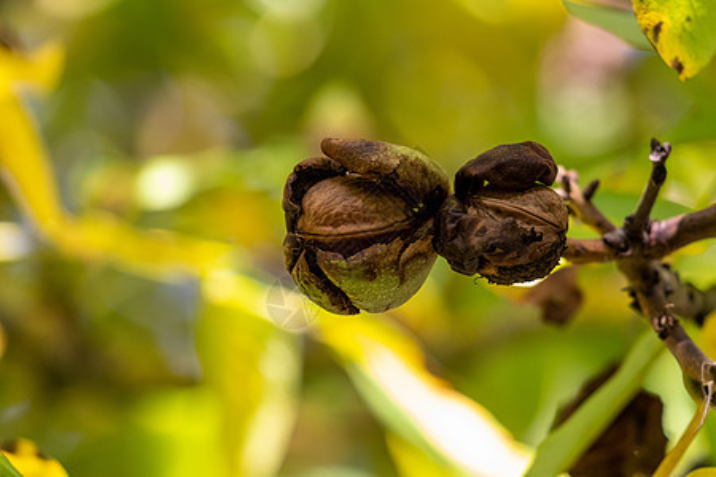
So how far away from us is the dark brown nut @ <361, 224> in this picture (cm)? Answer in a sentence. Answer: The camera is 35.0 centimetres from the dark brown nut @ <361, 224>.
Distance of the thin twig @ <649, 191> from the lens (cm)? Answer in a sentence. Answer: The thin twig @ <649, 191> sits about 37.2 centimetres away.
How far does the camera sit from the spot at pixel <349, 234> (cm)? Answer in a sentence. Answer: It's roughly 35.0 centimetres from the lens.
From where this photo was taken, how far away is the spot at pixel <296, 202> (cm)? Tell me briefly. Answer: Maybe 36.1 centimetres.
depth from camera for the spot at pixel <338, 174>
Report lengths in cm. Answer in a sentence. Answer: The spot at pixel <338, 174> sits about 36.2 centimetres away.
